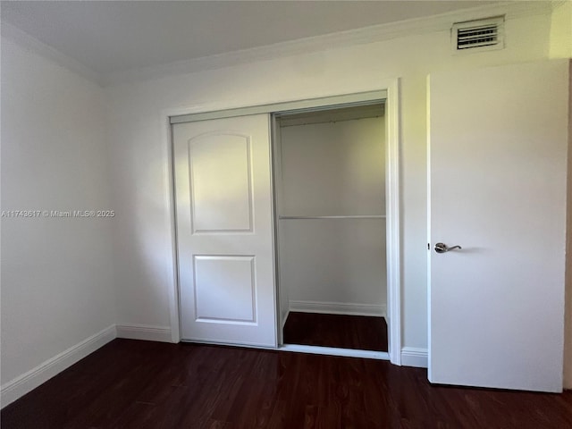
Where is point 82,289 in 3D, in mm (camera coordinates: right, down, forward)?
(-1719, 631, 2043)

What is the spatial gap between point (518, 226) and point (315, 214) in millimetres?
1704

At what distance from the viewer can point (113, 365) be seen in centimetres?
192

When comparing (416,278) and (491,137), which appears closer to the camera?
(491,137)

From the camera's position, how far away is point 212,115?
204cm

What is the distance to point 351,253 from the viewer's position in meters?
2.74

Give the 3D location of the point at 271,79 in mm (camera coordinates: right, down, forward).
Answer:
(-117, -1064, 1912)

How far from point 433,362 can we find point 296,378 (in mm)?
930

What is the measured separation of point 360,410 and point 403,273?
0.92m

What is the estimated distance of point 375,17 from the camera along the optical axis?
1.59m

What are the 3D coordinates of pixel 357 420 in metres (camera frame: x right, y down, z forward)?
(0.40, 1.16, 1.37)

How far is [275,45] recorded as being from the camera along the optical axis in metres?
1.83

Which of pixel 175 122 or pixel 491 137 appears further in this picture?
pixel 175 122

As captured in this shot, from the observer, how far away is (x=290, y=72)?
1880 mm

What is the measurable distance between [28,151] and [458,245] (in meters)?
2.96

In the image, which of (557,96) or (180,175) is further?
(180,175)

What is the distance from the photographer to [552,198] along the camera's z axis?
4.75 feet

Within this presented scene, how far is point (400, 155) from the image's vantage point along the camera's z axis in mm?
1757

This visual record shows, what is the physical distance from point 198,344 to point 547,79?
314cm

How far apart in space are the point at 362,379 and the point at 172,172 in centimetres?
221

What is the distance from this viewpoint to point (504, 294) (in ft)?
5.00
